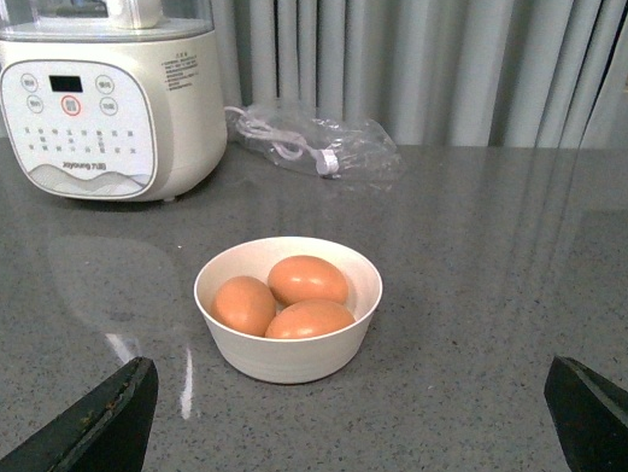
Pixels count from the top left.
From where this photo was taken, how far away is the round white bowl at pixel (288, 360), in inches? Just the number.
10.6
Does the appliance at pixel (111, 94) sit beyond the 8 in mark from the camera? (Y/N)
Y
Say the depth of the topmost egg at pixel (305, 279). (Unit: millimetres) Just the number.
326
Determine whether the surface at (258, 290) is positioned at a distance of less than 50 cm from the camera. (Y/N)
Y
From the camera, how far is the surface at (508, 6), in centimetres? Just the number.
64.2
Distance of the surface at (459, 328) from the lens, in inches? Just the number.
13.4
